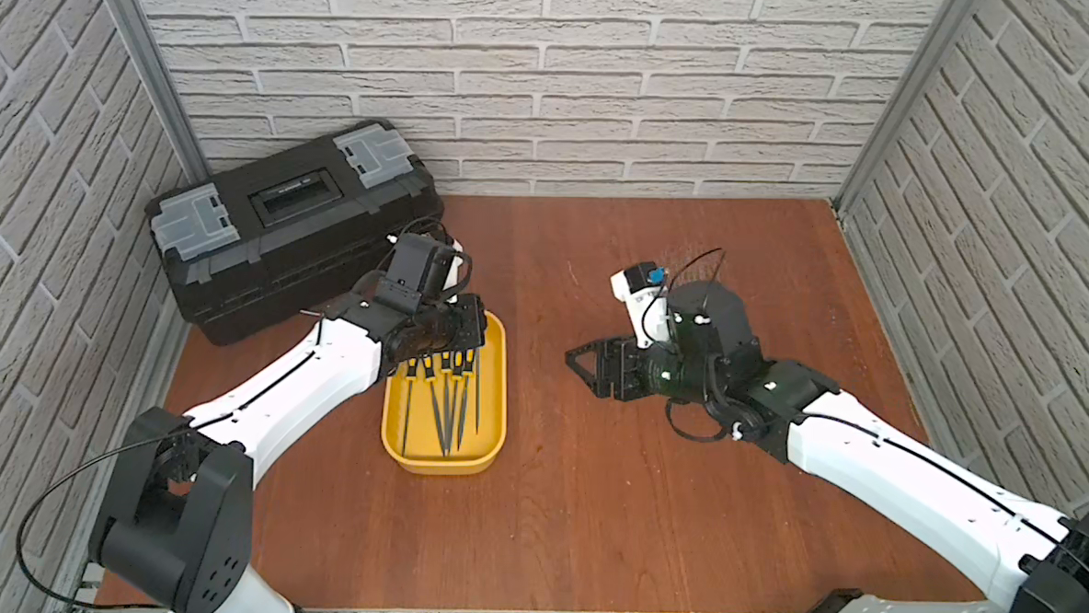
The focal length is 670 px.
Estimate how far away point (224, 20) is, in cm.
100.1
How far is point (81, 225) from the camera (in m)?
0.886
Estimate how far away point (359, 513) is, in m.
0.879
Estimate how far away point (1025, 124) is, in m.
0.849
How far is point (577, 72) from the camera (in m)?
1.064
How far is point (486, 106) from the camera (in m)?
1.121
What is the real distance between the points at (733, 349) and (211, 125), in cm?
94.1
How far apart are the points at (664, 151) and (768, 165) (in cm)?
19.1
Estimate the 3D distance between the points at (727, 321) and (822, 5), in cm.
62.9
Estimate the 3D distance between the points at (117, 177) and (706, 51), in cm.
90.9
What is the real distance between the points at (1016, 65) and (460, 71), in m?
0.765
